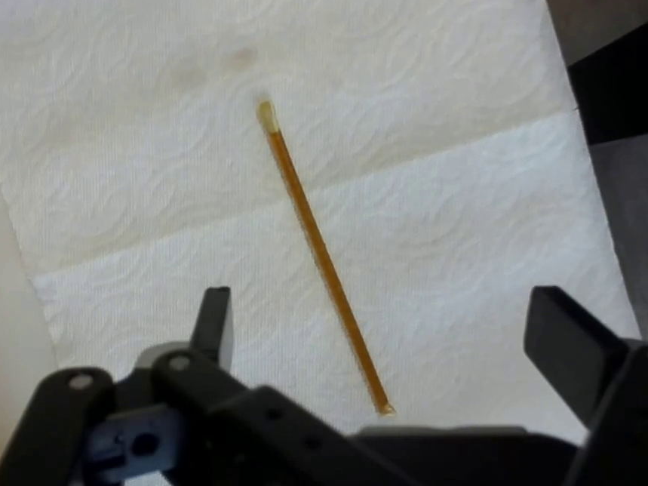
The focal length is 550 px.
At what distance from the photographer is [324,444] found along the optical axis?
0.085 m

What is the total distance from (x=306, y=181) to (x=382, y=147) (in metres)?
0.039

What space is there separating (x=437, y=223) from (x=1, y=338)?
0.763 ft

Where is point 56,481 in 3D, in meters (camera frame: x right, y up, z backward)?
(-0.040, -0.036, -0.080)

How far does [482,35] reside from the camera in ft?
0.848

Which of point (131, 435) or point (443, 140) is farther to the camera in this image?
point (443, 140)

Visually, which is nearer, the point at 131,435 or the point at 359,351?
the point at 131,435

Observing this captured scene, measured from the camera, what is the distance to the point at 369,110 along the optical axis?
0.264m

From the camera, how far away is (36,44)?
267 millimetres

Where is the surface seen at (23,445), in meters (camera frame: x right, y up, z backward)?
(-0.049, -0.033, -0.087)

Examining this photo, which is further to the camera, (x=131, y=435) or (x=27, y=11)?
(x=27, y=11)

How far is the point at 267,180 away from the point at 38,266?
5.04 inches

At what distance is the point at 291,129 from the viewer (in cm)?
26.6

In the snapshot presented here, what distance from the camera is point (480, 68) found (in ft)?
0.852

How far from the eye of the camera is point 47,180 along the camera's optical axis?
27.3cm

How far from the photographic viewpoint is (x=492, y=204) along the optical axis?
26.5 centimetres

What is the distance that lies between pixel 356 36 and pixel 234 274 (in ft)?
0.419

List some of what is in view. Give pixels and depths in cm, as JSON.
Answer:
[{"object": "towel", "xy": [131, 188], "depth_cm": 27.1}, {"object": "stick", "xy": [327, 258], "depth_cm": 26.8}]
